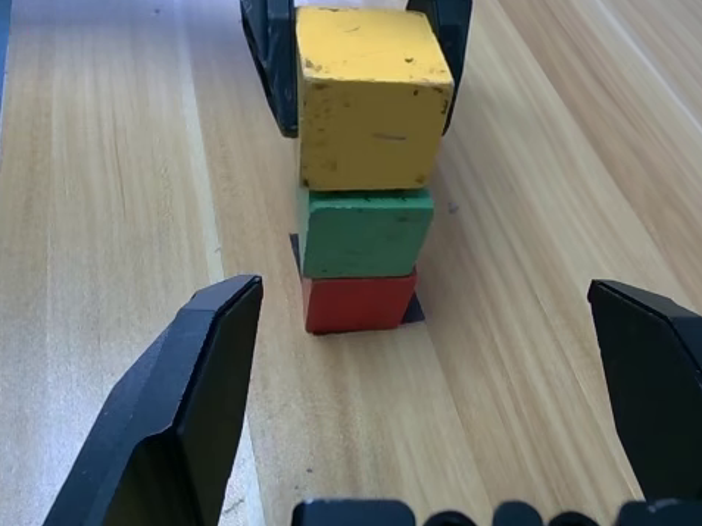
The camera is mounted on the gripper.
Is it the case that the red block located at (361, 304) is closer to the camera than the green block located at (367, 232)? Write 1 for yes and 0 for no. 0
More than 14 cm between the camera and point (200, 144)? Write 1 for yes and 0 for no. 1
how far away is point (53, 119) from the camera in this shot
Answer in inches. 11.5 in or so.
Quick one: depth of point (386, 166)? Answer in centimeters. Depth: 17.3 cm.
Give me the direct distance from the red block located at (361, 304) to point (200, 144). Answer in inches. Approximately 5.1 in.
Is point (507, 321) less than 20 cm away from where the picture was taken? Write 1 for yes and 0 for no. 0
